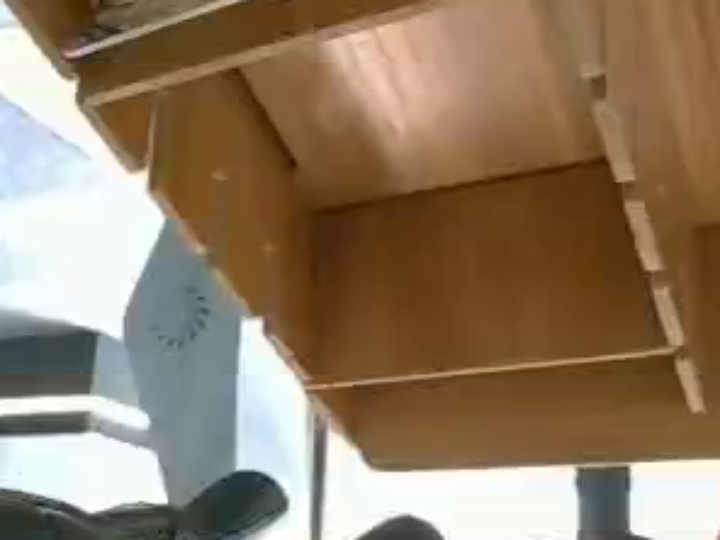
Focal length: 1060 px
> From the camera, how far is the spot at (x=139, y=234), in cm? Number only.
245.9
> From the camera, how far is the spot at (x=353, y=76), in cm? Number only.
25.9
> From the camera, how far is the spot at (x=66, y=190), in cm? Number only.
225.6
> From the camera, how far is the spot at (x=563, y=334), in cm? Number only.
25.1
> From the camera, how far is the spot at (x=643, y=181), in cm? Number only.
21.1
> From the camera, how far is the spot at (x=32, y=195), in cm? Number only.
228.8
